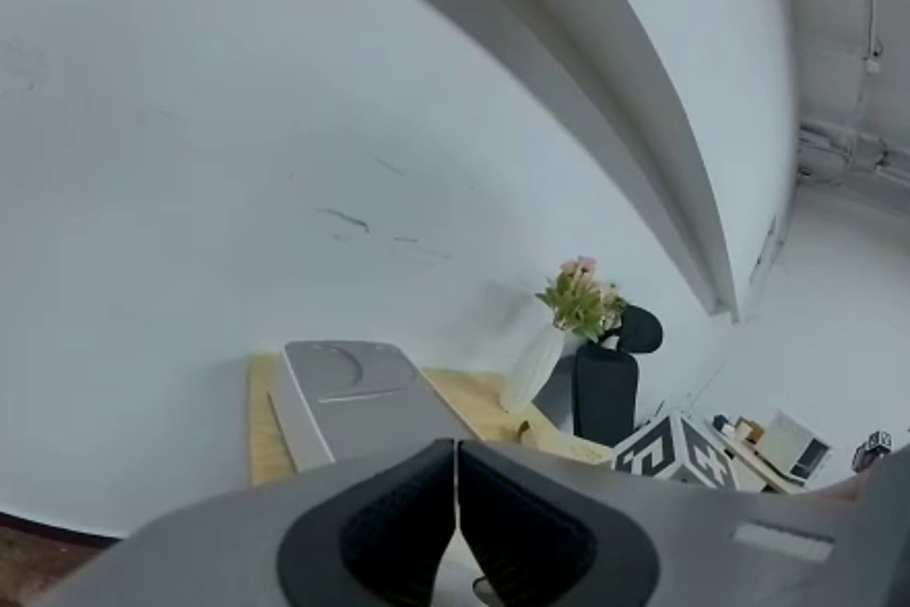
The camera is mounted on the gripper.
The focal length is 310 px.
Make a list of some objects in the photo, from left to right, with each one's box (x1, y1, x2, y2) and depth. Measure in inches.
white vase: [499, 324, 567, 415]; 25.2 in
pink flower bouquet: [537, 256, 627, 343]; 23.3 in
black and white cube: [611, 415, 737, 489]; 5.9 in

